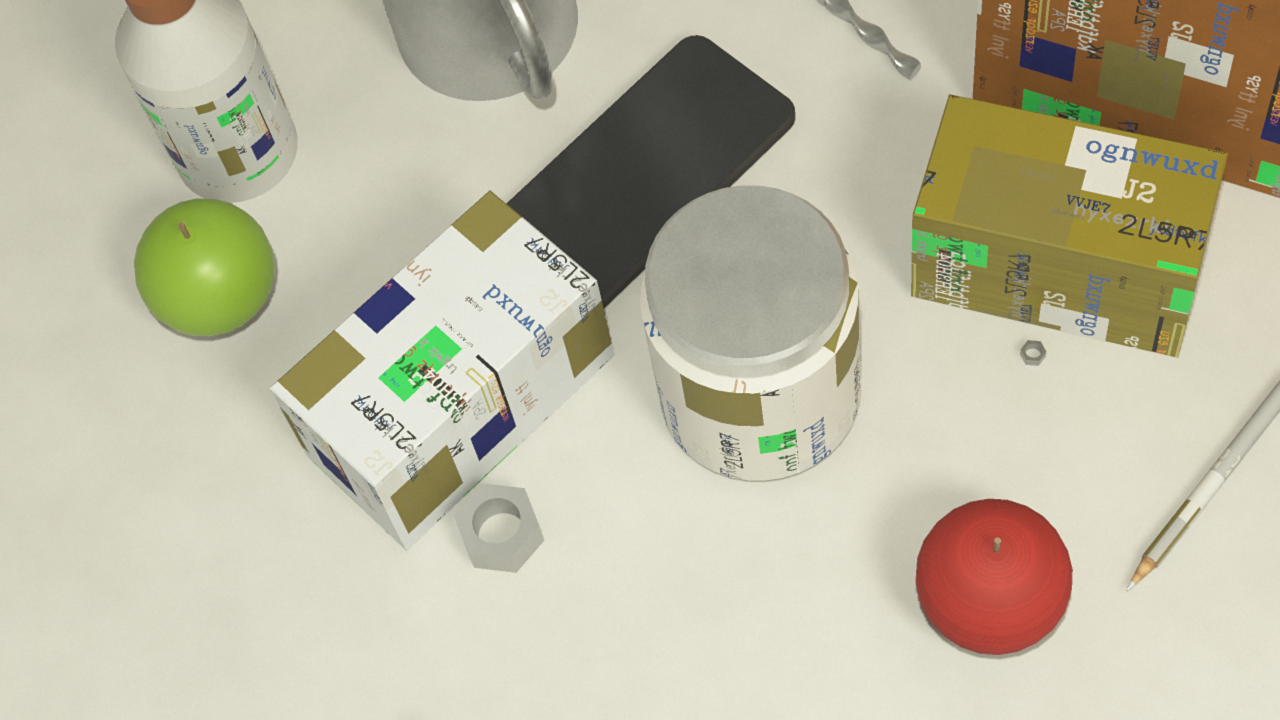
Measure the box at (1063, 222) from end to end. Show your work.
Real span ~ 11.7 cm
Endpoints: (920, 190), (1202, 255)
Apparent span = sqrt((1202 - 920)**2 + (255 - 190)**2) = 289 px
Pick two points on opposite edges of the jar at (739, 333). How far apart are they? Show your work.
Real span ~ 8.4 cm
Endpoints: (648, 347), (858, 317)
Apparent span = sqrt((858 - 648)**2 + (347 - 317)**2) = 212 px
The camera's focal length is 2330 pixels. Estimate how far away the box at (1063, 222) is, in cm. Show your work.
Distance from the camera = focal length * real span / apparent span = 2330 * 11.7 / 289 = 94.3 cm
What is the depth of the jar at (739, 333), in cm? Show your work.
Distance from the camera = focal length * real span / apparent span = 2330 * 8.4 / 212 = 92.3 cm
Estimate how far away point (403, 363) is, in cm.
95.5
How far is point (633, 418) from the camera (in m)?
1.013
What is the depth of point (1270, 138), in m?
0.993
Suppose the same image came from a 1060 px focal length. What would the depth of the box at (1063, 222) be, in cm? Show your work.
Distance from the camera = focal length * real span / apparent span = 1060 * 11.7 / 289 = 42.9 cm
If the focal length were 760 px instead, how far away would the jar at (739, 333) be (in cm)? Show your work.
Distance from the camera = focal length * real span / apparent span = 760 * 8.4 / 212 = 30.1 cm
